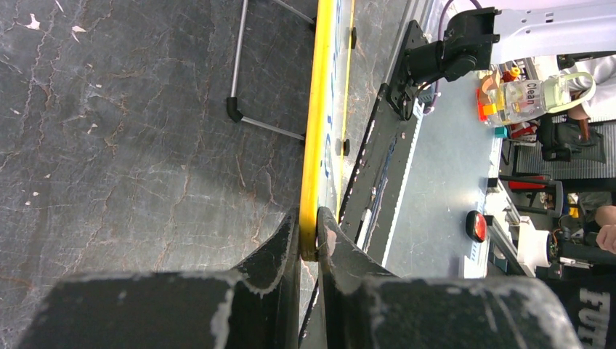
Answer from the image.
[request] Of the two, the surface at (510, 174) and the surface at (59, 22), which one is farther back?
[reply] The surface at (510, 174)
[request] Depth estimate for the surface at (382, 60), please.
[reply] Approx. 20.6 inches
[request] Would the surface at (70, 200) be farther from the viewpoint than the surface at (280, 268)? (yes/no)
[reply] Yes
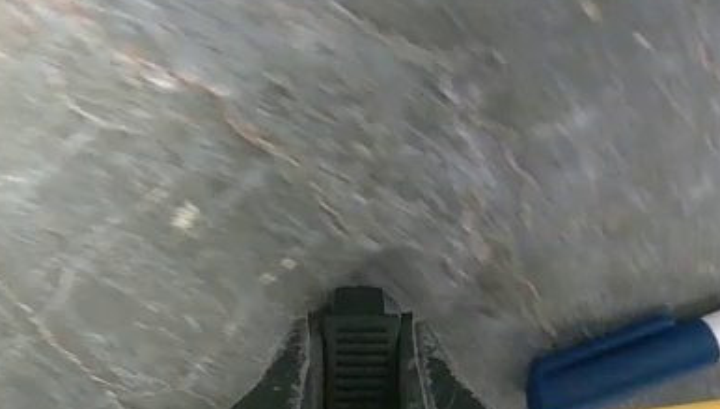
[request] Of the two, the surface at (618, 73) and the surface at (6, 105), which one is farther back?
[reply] The surface at (618, 73)
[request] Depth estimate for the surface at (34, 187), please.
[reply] Approx. 5.0 inches
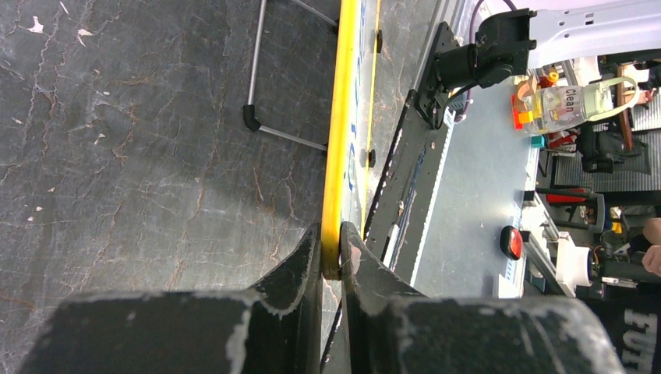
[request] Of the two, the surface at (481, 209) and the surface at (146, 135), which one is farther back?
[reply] The surface at (481, 209)
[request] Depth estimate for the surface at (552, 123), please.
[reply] Approx. 33.4 inches
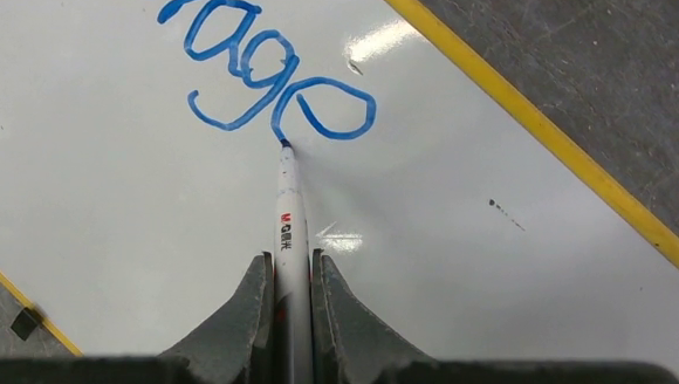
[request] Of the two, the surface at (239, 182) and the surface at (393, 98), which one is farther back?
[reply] The surface at (239, 182)
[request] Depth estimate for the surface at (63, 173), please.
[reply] Approx. 9.4 inches
